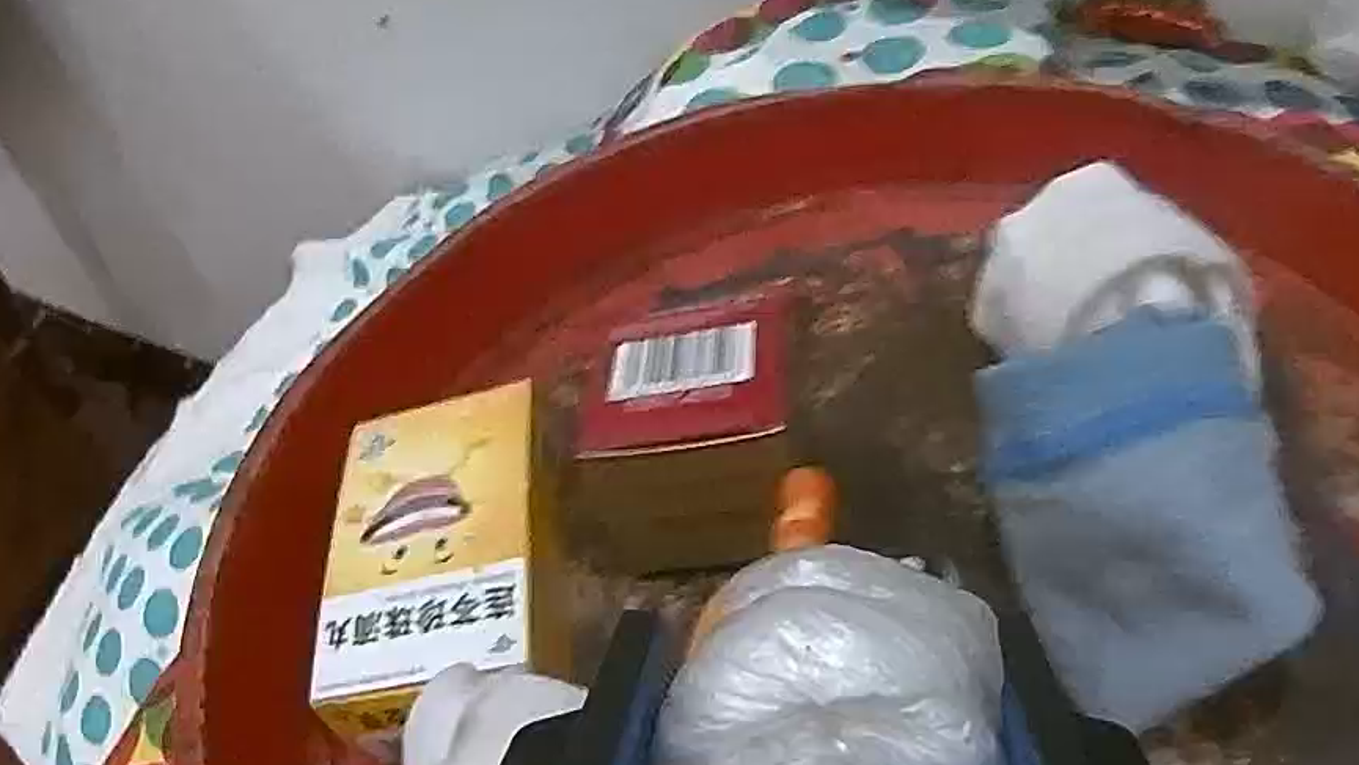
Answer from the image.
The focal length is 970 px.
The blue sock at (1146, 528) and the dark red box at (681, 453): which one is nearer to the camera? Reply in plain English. Comparing the blue sock at (1146, 528) with the dark red box at (681, 453), the nearer to the camera is the blue sock.
